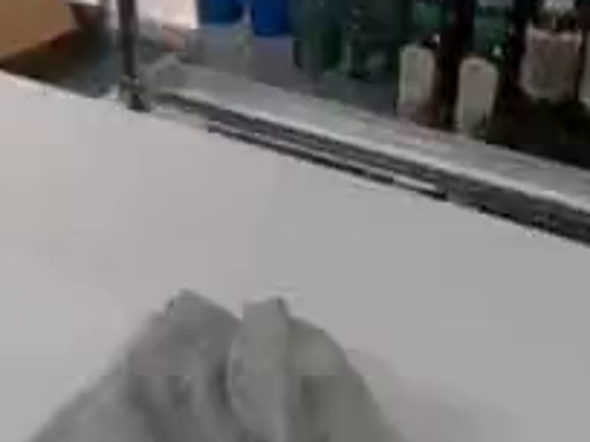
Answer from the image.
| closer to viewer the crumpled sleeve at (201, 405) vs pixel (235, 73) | The crumpled sleeve at (201, 405). |
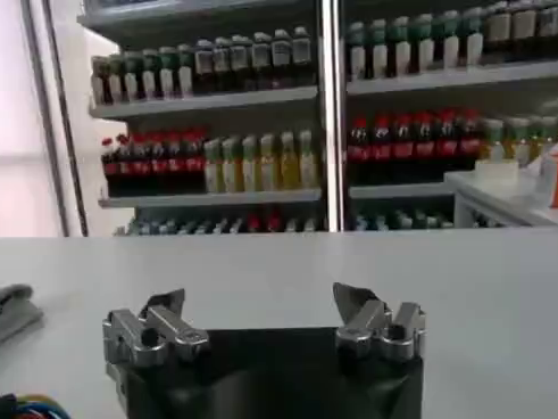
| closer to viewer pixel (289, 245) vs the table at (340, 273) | The table at (340, 273). |
